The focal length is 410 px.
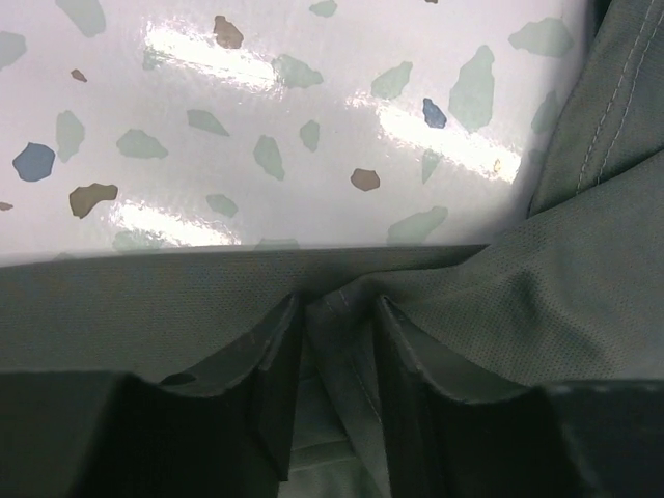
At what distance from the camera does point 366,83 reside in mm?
136

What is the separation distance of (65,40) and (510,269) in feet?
0.54

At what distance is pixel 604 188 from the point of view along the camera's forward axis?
0.13m

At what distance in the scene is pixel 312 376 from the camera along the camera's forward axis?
0.16 metres

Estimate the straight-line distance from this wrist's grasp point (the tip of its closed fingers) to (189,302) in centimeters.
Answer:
5.5

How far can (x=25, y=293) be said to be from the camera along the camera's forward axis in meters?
0.15

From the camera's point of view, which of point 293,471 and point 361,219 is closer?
point 361,219

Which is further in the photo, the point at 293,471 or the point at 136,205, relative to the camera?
the point at 293,471

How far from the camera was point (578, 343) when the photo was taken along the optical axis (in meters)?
0.13

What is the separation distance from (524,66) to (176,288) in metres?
0.14

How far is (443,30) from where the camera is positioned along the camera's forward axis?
0.13 metres

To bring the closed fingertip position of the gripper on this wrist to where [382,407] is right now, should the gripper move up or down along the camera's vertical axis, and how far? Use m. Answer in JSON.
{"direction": "down", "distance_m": 0.032}

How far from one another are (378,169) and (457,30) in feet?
0.17

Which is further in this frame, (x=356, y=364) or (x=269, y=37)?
(x=356, y=364)

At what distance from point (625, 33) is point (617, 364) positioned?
106 millimetres

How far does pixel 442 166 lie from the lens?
0.14 meters

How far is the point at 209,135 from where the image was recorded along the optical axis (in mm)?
140

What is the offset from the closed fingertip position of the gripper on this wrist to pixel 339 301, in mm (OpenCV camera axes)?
(1, -1, -3)

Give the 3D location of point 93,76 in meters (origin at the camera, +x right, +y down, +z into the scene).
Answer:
(-0.082, -0.060, 0.135)

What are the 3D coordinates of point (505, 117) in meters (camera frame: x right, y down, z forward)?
(0.057, -0.047, 0.139)

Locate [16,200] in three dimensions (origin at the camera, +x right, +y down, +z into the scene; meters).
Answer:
(-0.117, -0.020, 0.146)

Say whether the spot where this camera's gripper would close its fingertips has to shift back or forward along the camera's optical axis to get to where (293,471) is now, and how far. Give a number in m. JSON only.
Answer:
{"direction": "forward", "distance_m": 0.022}

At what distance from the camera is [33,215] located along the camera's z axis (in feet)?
0.48
